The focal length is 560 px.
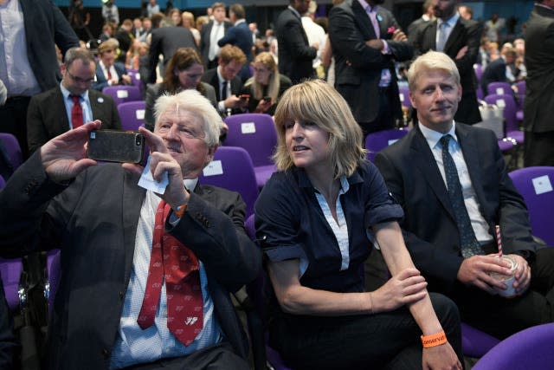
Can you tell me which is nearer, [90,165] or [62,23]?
[90,165]

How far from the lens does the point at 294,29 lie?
5141mm

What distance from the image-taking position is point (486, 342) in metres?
1.93

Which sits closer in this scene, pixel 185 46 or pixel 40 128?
pixel 40 128

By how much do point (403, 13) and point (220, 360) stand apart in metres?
19.4

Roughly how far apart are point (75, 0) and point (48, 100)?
985cm

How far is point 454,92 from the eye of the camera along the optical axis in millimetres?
2365

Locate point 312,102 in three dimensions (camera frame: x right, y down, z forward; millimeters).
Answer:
(117, -267, 1832)

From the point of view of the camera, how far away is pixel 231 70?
4.89 m

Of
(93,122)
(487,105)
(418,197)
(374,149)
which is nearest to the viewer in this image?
(93,122)

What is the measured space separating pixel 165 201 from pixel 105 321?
359mm

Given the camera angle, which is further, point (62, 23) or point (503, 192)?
point (62, 23)

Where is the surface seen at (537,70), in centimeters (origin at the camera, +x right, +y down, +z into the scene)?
(186, -81, 402)

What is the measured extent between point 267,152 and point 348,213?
2.23m

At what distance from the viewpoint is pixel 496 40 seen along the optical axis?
1538cm

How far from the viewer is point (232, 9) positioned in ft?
24.7

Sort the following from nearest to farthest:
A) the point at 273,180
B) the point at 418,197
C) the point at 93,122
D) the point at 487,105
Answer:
the point at 93,122 → the point at 273,180 → the point at 418,197 → the point at 487,105

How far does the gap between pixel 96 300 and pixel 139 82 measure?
287 inches

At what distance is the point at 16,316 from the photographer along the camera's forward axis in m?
2.45

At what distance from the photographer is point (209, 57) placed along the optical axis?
7605 mm

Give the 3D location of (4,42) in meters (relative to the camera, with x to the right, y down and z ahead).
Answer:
(-1.67, -0.88, 3.45)

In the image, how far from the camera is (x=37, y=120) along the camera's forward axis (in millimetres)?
3525

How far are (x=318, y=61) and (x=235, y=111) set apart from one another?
3.19 metres
